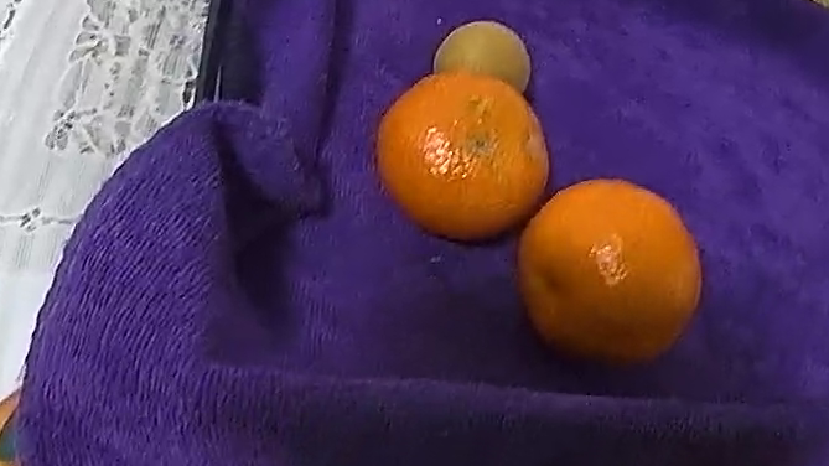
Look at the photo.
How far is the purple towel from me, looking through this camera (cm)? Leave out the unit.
16.4
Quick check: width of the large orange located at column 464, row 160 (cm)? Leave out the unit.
4.1
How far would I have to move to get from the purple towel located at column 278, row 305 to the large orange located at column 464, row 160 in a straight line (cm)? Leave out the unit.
5.3
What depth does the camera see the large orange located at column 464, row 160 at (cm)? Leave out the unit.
16.9
